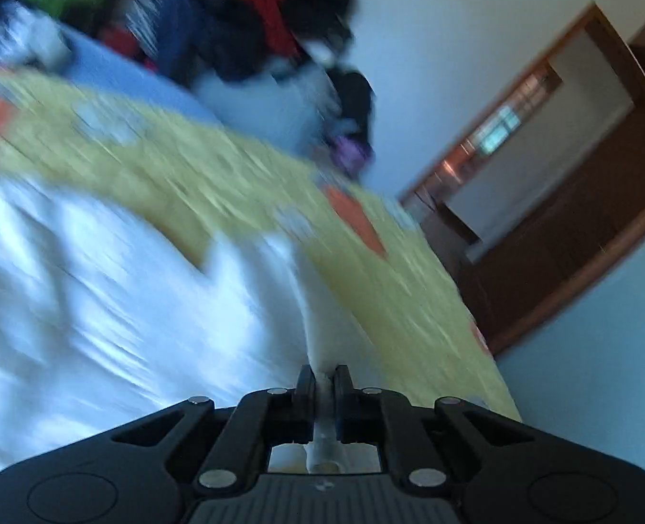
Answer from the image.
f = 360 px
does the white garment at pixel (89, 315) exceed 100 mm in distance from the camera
Yes.
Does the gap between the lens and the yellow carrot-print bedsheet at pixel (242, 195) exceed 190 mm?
Yes.
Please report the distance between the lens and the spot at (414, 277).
606 mm.
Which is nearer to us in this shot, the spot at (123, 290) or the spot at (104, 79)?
The spot at (123, 290).
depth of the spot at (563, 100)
2707 mm.
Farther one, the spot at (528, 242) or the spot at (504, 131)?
The spot at (504, 131).
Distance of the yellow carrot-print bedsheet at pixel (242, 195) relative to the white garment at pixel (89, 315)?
276 mm.
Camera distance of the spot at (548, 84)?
2742 mm.
